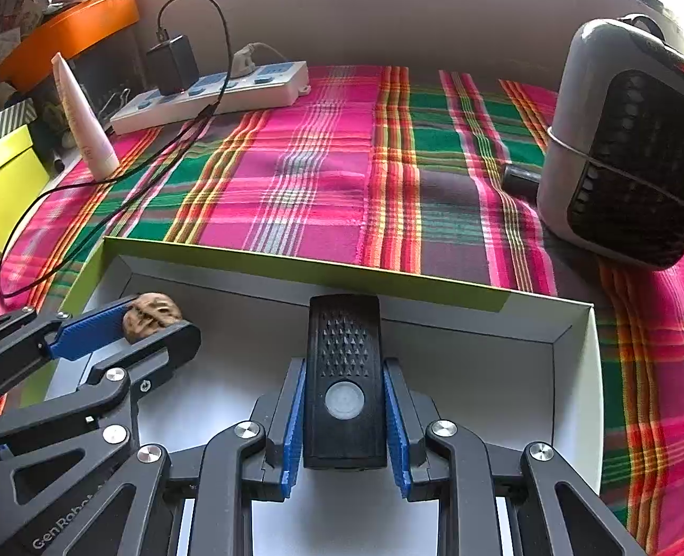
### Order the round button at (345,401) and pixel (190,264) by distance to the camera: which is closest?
the round button at (345,401)

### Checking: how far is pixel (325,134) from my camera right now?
about 24.2 cm

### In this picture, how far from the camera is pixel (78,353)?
about 10.8 cm

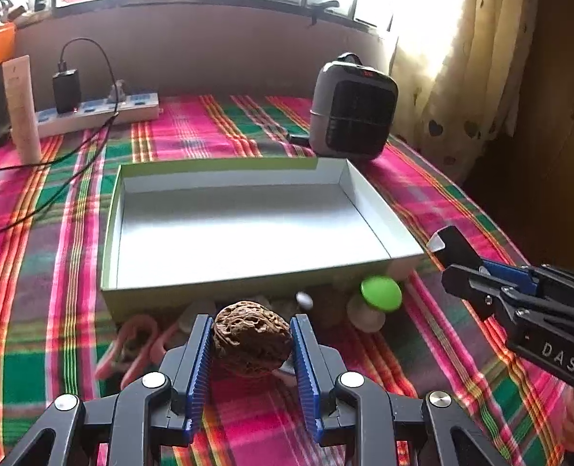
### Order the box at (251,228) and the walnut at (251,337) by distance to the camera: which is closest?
the walnut

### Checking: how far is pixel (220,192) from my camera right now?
about 28.9 cm

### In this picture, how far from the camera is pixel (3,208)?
about 20.6 cm

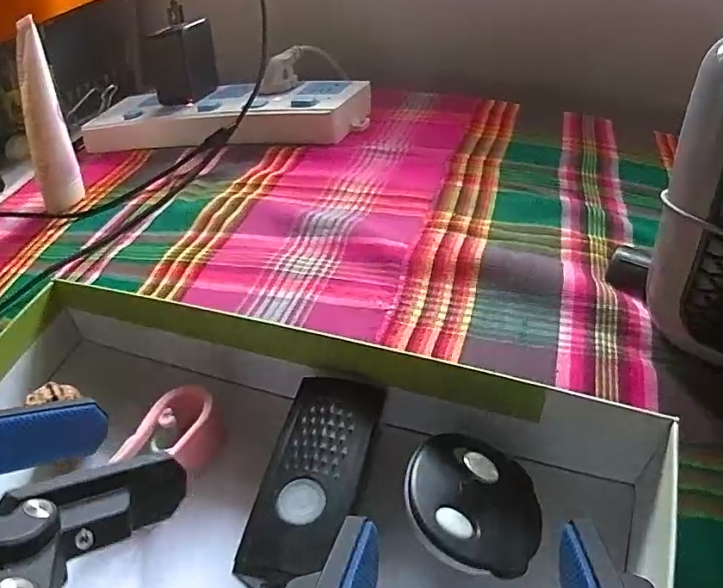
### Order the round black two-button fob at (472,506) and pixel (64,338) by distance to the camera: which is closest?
the round black two-button fob at (472,506)

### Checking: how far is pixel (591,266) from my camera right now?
about 23.5 cm

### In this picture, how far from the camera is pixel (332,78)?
about 45.3 cm

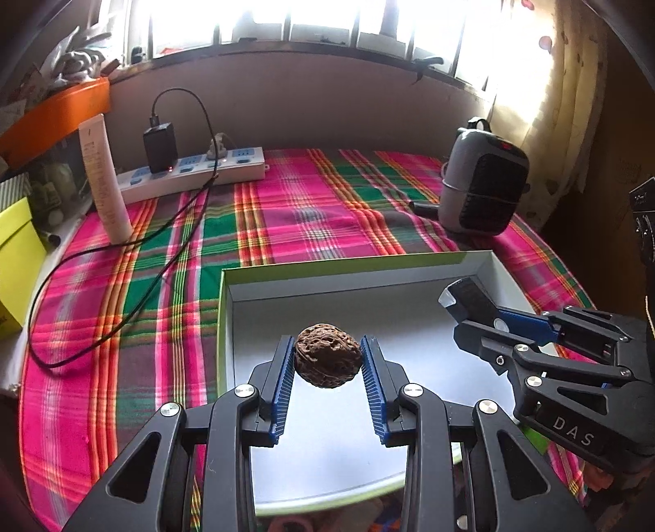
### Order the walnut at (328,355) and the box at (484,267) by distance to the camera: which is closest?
the walnut

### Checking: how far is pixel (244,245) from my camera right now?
about 22.7 cm

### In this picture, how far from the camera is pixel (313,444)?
about 12.3 cm

